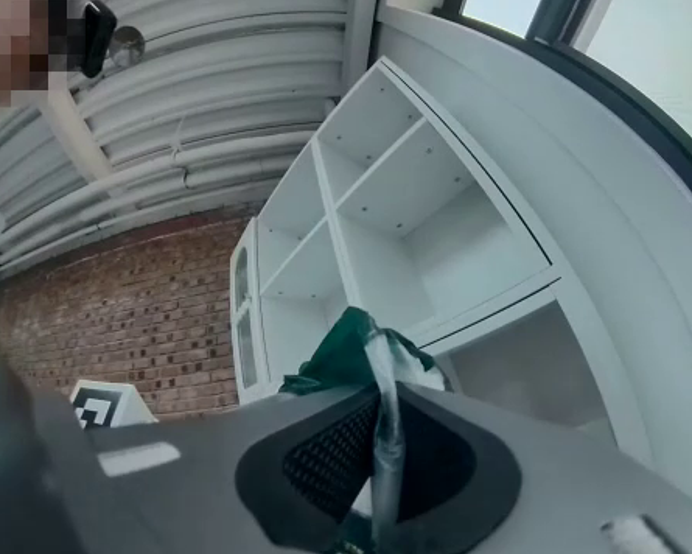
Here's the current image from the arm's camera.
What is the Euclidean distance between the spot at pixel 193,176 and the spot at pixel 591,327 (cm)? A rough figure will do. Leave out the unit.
173
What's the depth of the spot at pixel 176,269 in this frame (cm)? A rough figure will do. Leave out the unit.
131
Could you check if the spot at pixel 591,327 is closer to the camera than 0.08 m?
nope
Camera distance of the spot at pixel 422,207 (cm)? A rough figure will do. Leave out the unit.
53
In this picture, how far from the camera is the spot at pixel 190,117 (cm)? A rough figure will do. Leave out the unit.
125
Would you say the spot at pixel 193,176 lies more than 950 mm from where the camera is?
yep
